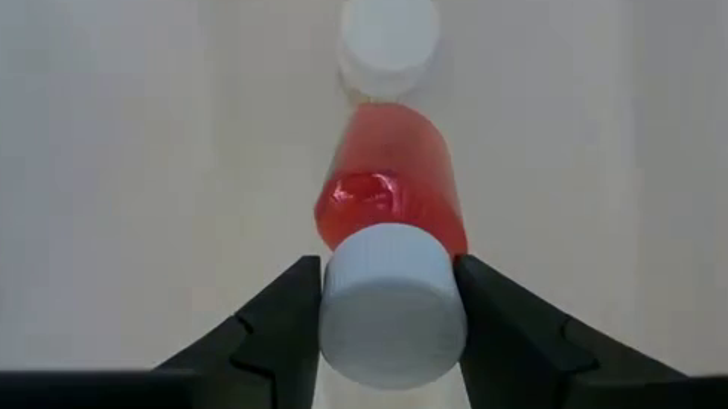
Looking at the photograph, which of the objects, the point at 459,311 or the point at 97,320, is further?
the point at 97,320

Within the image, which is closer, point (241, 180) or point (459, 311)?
point (459, 311)

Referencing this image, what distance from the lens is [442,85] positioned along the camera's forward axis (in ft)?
1.003

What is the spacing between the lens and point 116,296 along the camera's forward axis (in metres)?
0.305

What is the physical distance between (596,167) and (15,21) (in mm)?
389

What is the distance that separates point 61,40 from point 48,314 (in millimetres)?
180

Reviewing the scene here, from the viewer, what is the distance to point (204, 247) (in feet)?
0.991

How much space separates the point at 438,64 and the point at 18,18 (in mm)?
277

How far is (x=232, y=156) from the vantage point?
0.302 m

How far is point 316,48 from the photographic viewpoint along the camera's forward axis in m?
0.305

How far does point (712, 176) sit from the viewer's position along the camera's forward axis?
31.5cm

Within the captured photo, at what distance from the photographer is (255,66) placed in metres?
0.304

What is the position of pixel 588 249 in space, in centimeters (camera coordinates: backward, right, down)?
(-30.9, 14.1, 2.8)

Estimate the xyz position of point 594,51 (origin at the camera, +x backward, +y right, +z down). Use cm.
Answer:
(-31.0, 14.5, -9.7)

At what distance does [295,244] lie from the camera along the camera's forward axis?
30.2 centimetres

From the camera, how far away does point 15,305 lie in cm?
30.1

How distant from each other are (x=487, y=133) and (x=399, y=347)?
23.6 centimetres

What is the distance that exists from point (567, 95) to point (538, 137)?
0.107ft

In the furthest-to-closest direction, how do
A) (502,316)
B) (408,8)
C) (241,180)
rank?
1. (241,180)
2. (408,8)
3. (502,316)

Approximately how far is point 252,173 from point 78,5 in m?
0.163

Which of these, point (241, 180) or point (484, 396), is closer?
point (484, 396)

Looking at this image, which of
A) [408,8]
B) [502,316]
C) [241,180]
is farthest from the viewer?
[241,180]

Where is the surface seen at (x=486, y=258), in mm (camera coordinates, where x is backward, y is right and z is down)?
(-306, 76, 34)
